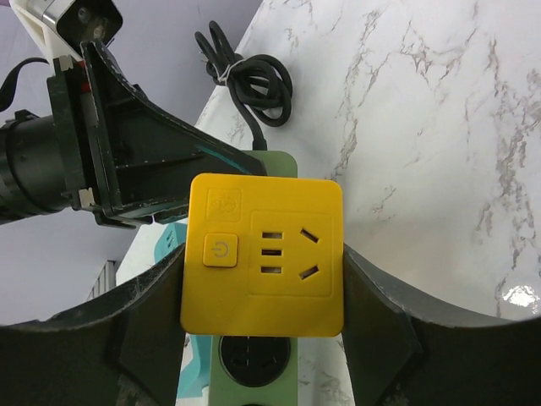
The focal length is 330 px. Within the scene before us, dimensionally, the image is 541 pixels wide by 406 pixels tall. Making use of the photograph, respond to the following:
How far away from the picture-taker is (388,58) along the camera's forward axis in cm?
21.2

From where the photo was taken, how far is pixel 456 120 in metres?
0.167

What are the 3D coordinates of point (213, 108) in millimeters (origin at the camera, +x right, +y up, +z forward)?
(-68, 116, 403)

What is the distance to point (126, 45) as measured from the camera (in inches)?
15.82

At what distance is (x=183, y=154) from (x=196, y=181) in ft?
0.213

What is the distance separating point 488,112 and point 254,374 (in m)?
0.169

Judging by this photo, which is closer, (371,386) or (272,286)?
(371,386)

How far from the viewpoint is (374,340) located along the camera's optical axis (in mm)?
91

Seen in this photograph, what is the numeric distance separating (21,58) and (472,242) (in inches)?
18.50

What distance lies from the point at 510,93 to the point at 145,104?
183 millimetres

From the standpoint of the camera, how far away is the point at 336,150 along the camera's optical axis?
227 mm

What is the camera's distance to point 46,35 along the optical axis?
189mm

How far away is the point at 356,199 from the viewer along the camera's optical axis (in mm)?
204

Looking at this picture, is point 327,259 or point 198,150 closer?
point 327,259

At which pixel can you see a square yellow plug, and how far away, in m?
(266,254), 0.122 m

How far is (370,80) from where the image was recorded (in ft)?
0.719

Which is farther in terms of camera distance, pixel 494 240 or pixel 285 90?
pixel 285 90

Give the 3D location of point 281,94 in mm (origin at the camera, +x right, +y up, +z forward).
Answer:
(10, 90, 271)
